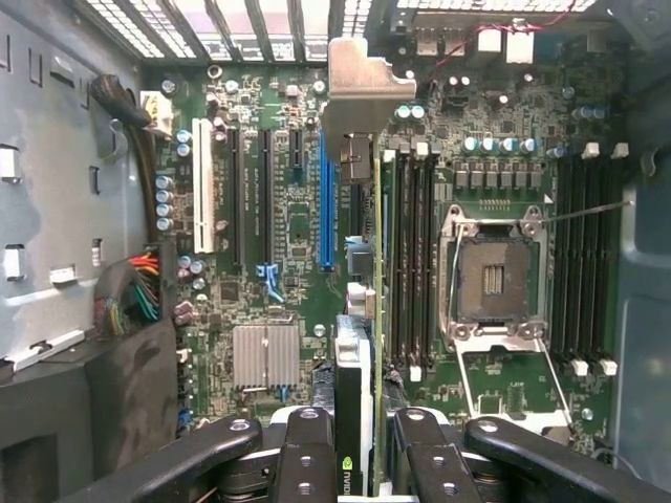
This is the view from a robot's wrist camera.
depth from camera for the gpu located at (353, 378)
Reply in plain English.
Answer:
Its depth is about 127 millimeters.
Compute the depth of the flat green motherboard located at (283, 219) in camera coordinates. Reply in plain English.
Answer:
About 281 millimeters.
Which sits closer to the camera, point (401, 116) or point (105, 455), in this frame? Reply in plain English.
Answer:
The closer one is point (105, 455).
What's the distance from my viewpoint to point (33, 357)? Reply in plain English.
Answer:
Somewhere near 165 millimeters.
